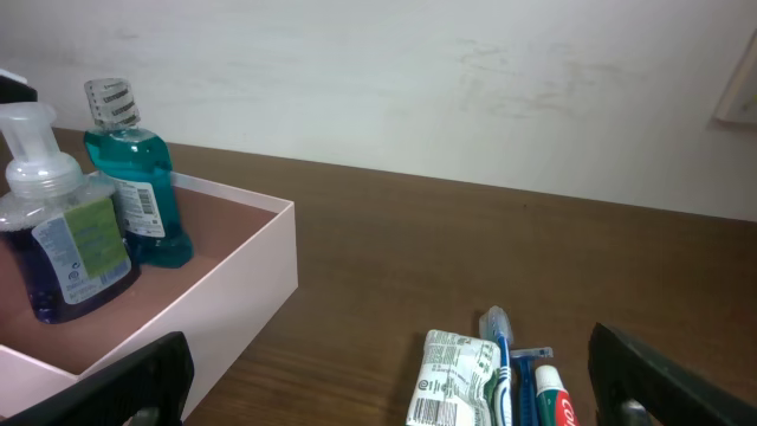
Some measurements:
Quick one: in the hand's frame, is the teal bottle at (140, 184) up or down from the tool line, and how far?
42 mm down
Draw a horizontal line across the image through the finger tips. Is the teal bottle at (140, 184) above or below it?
above
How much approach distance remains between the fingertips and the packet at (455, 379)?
110 mm
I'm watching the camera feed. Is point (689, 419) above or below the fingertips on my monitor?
below
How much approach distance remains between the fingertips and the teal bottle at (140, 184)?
232 mm
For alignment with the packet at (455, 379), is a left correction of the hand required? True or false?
false
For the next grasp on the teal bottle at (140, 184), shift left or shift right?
left
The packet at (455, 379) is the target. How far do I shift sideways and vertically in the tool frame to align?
52 mm right; 132 mm down
